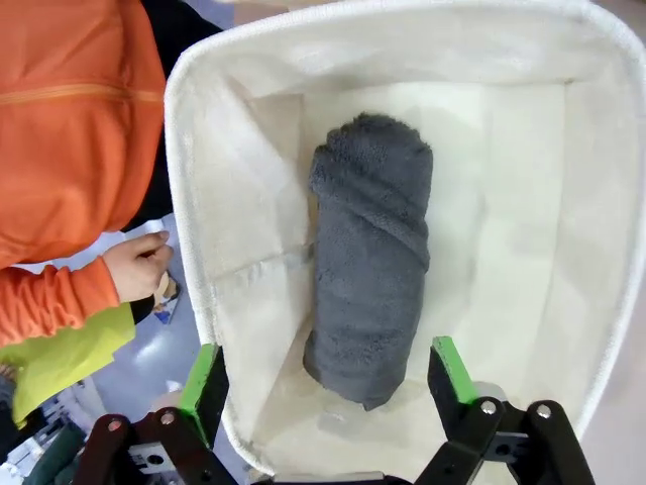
**Question:** How wide is the dark grey towel at (368,258) where the fingers would close on it (inches)? Answer in a sentence.
**Answer:** The real width of the dark grey towel at (368,258) is roughly 2.9 inches.

**Question:** How much distance separates the camera from the dark grey towel at (368,258) (inches)? Answer in a sentence.
**Answer:** In this image, the depth of the dark grey towel at (368,258) is roughly 8.3 inches.

